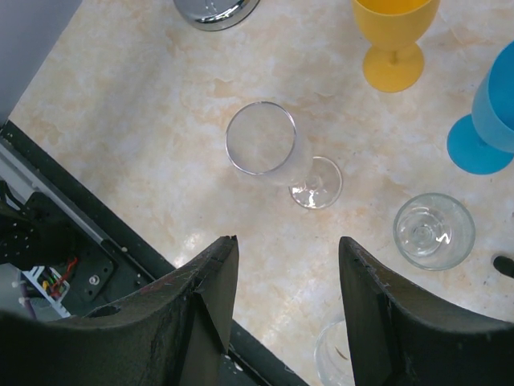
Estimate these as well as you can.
> The yellow goblet, left or right of the fingertips, and how much? No need to be exact.
right 0.09 metres
> Please say distance from gripper finger tip until the black rod. No need to be exact.
approx. 0.32 metres
> How far does the hand need to go straight ahead to be even with the yellow goblet? No need to be exact.
approx. 0.21 metres
